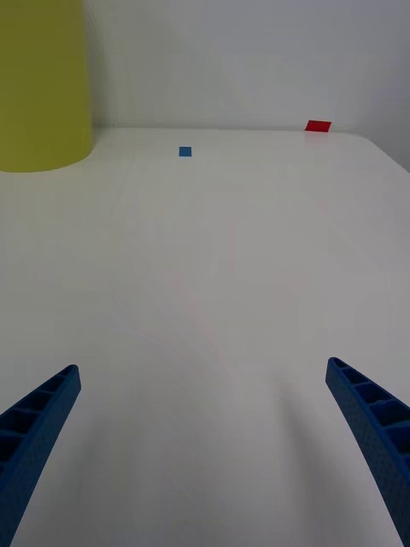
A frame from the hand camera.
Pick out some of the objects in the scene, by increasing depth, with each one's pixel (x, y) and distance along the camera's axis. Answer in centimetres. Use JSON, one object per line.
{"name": "yellow cylinder", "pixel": [45, 117], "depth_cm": 40.2}
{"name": "blue square", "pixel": [184, 151], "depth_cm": 51.5}
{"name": "red square", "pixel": [313, 126], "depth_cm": 61.4}

